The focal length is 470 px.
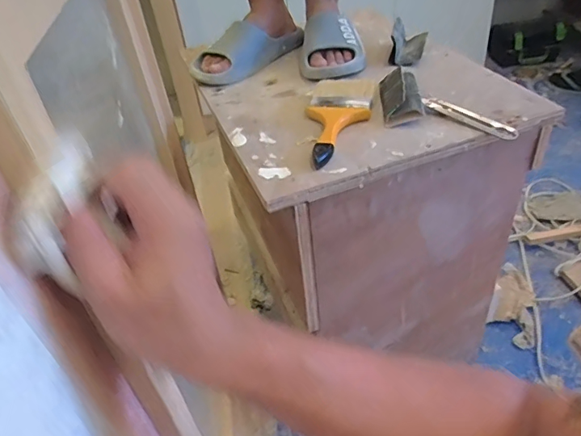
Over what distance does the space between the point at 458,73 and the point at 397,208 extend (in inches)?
11.63

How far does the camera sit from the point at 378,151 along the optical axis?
1.987 feet

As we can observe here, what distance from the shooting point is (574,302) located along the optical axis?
1101 mm

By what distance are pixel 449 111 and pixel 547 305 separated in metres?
0.697

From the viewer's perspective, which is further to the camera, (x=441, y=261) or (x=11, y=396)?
(x=441, y=261)

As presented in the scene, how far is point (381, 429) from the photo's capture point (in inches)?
11.75

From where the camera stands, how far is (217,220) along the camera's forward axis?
1.557 metres

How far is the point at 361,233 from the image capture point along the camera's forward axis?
2.090 ft

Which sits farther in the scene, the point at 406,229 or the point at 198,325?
the point at 406,229

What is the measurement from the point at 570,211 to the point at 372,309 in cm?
87.6

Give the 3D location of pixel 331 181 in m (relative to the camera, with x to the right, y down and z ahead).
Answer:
(0.050, -0.044, 0.568)

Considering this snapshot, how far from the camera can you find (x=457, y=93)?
70.6cm

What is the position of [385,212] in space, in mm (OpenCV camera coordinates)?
(128, -7, 628)

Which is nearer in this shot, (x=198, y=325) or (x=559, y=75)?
(x=198, y=325)

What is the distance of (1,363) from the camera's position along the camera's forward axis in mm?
213

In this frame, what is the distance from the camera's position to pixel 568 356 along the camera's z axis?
1.019 metres

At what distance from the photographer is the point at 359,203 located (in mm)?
601

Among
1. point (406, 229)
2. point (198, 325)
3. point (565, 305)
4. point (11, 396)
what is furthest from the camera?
point (565, 305)

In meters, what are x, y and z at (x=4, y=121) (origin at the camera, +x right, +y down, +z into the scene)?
(-0.138, -0.047, 0.229)

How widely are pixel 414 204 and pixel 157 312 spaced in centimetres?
46.5

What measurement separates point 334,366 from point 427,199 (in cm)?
41.1

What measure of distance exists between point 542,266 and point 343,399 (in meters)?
1.137

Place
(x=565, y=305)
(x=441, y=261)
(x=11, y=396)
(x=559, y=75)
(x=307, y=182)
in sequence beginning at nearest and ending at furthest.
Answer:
1. (x=11, y=396)
2. (x=307, y=182)
3. (x=441, y=261)
4. (x=565, y=305)
5. (x=559, y=75)
